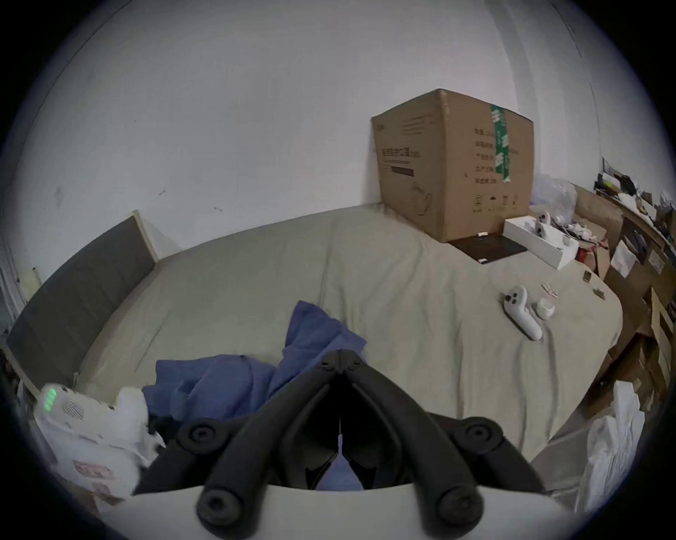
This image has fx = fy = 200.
**Distance of point (442, 161) from camera < 70 cm?**
Yes

**Depth to point (386, 319), please. Measure in cm.**
37.3 cm

**Given point (376, 169) and point (414, 197), return the one farther from the camera.**
Point (376, 169)

**What depth does the camera see point (245, 305) at? Measure in cm.**
46.7 cm

**Estimate the camera's range to point (442, 123). Measure in cm.**
41.5 cm

**Give me the range from the camera to point (484, 209). Measure in cm.**
56.0 cm

